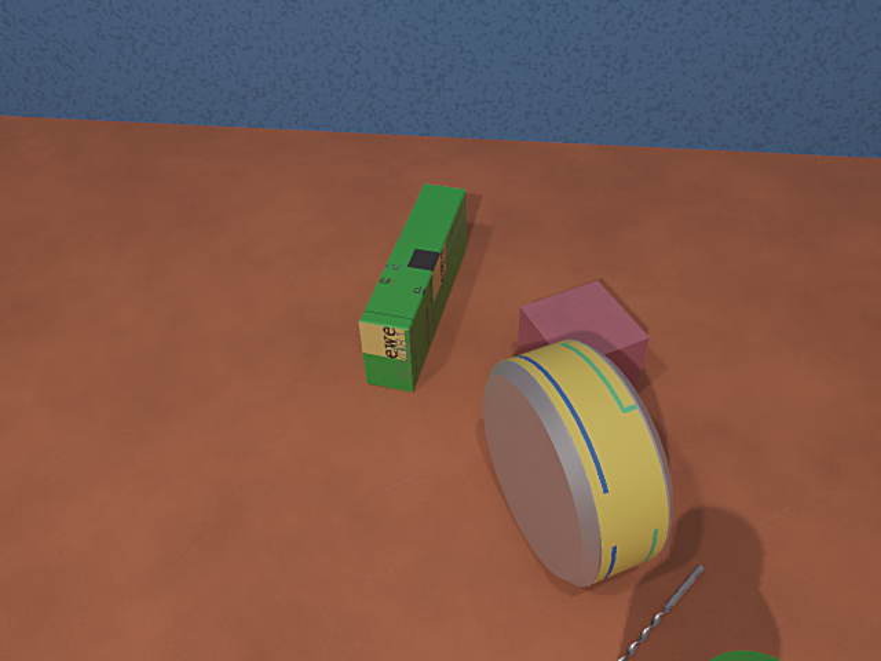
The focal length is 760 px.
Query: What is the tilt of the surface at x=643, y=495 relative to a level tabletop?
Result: around 56°
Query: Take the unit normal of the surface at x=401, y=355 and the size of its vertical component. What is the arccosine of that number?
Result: around 90°
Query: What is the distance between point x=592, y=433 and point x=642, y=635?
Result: around 9 cm
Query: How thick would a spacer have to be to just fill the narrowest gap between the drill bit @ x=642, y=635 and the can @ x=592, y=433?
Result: around 2 cm
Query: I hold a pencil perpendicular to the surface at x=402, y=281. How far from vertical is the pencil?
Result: around 0°
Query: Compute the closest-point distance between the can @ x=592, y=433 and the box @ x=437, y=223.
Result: around 5 cm
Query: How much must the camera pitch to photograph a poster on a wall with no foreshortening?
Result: around 46°
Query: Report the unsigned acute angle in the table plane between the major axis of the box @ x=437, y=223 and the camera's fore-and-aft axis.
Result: around 16°
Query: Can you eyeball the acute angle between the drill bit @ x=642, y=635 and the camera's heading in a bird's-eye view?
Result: around 47°
